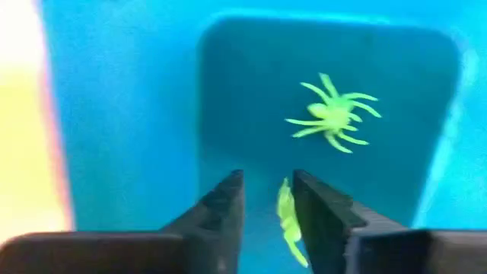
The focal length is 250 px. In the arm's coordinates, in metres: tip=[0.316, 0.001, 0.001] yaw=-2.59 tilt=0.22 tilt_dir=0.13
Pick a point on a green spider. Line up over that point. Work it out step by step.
Green spider: pixel (286, 212)
Going straight down, the gripper lands at: (274, 171)
Gap right in the image ≈ 0.007 m
Gap up in the image ≈ -0.022 m
Image right, in the arm's axes = (cos(yaw), sin(yaw)) = (cos(-2.59), sin(-2.59)) = (-0.852, -0.524)
Image up, in the arm's axes = (-sin(yaw), cos(yaw)) = (0.524, -0.852)
Move = gap right × image right + gap up × image up = 0.007 × (-0.852, -0.524) + (-0.022) × (0.524, -0.852) = (-0.017, 0.015) m
Goal = tip + move = (0.316, 0.001) + (-0.017, 0.015) = (0.299, 0.016) m
Length of the move = √((-0.017)² + 0.015²) = 0.023 m
Lined up before the move (within 0.02 m)? 0.023 ≥ 0.02, so no
